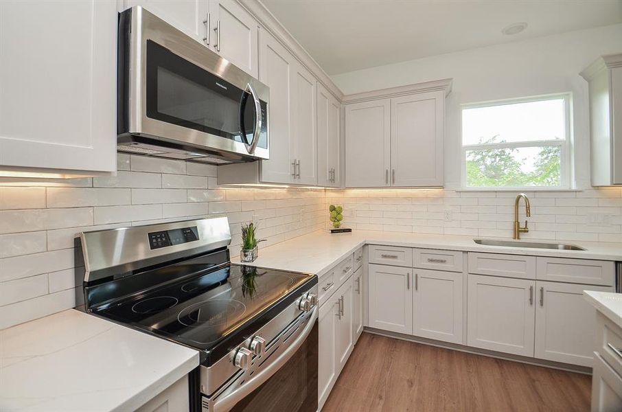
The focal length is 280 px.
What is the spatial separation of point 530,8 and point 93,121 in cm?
290

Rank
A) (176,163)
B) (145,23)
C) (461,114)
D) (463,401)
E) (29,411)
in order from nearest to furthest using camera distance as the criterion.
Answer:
(29,411) < (145,23) < (176,163) < (463,401) < (461,114)

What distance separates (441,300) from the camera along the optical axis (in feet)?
7.75

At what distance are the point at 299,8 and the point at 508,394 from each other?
305 cm

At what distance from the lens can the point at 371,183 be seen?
2867mm

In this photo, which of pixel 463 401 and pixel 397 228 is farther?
pixel 397 228

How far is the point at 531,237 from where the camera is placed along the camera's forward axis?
2.53m

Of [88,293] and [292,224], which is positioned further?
[292,224]

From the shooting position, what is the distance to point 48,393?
59 cm

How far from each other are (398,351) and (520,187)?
184cm

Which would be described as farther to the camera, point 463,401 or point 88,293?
point 463,401

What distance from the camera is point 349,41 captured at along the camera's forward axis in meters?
2.57

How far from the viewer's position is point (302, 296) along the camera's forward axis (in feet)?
4.27

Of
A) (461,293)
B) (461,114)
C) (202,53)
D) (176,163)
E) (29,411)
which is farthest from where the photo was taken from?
(461,114)

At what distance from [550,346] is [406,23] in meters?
2.71

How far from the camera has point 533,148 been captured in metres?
2.61

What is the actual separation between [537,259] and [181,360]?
7.92 feet

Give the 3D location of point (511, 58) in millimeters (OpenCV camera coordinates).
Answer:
(1851, -1357, 2602)

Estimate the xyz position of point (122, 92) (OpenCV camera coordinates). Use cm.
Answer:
(-59, -36, 89)

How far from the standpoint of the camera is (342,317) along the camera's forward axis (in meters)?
1.95

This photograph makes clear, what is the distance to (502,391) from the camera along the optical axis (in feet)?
6.19

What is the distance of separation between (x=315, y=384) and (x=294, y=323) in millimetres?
498

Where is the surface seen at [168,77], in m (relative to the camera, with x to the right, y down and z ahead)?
(-0.50, -0.45, 0.99)
